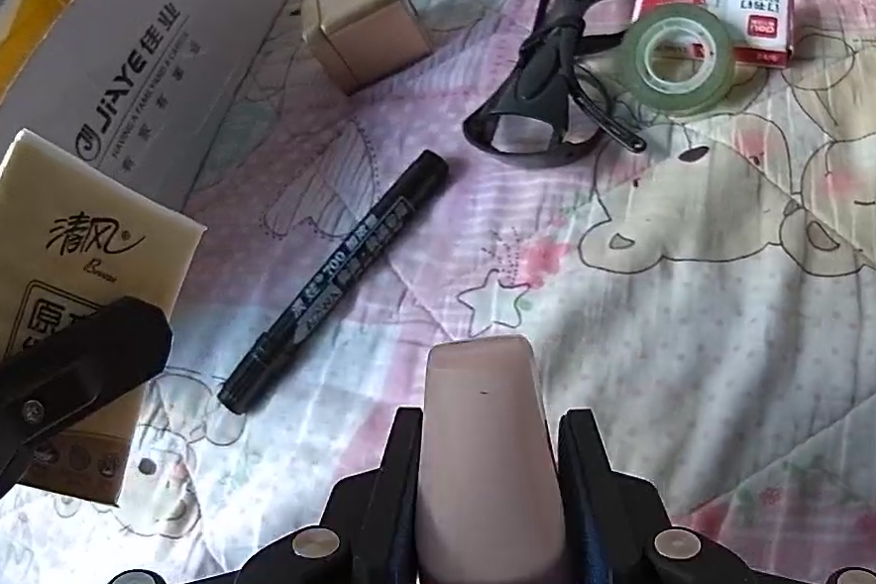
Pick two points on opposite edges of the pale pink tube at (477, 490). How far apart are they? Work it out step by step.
Physical size ≈ 2.3 cm
Opposite edges: (416, 502), (557, 476)
Size in the image = √((557 - 416)² + (502 - 476)²) = 143 px
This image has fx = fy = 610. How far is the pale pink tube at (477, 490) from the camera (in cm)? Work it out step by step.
Distance from the camera = focal length × physical size / size in the image = 610 × 2.3 / 143 = 9.8 cm
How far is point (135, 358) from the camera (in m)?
0.114
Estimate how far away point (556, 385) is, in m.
0.197
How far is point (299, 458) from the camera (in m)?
0.212
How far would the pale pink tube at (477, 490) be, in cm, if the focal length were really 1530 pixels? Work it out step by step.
Distance from the camera = focal length × physical size / size in the image = 1530 × 2.3 / 143 = 24.6 cm
